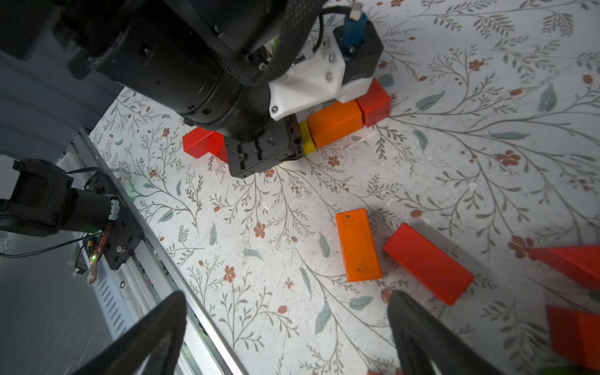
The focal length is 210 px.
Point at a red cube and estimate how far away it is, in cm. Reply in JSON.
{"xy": [373, 102], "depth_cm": 23.1}
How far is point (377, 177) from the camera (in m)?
0.235
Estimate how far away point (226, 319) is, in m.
0.249
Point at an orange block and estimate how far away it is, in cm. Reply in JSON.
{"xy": [361, 261], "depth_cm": 18.9}
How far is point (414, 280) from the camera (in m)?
0.195
